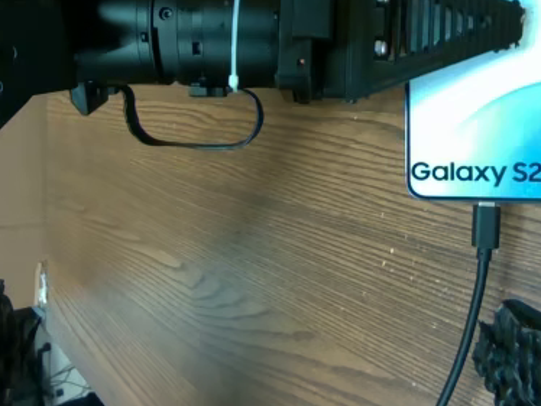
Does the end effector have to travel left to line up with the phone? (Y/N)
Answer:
N
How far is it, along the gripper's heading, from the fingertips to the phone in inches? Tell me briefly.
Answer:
Approx. 5.9 inches.
